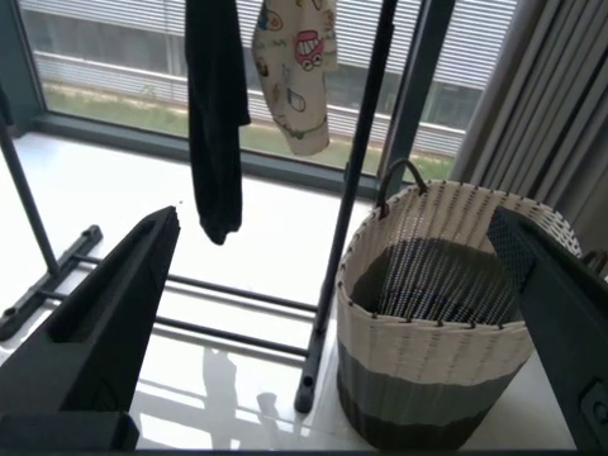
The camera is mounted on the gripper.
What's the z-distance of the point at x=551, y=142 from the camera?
110.6 centimeters
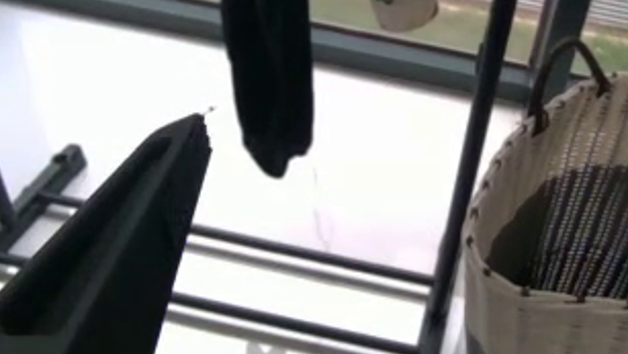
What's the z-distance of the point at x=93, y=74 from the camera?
154.7 centimeters
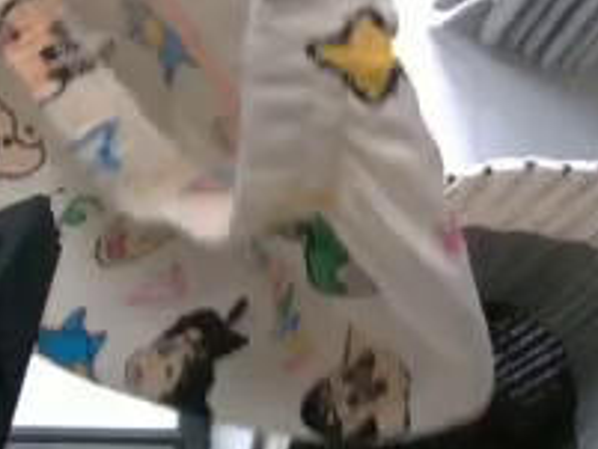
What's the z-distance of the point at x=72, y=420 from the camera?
107.5 centimeters
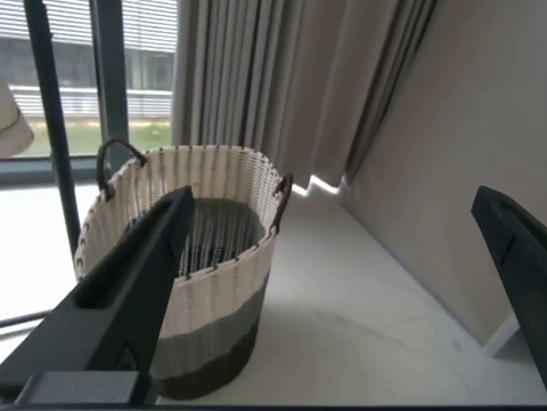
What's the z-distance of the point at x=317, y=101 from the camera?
142.1 centimeters
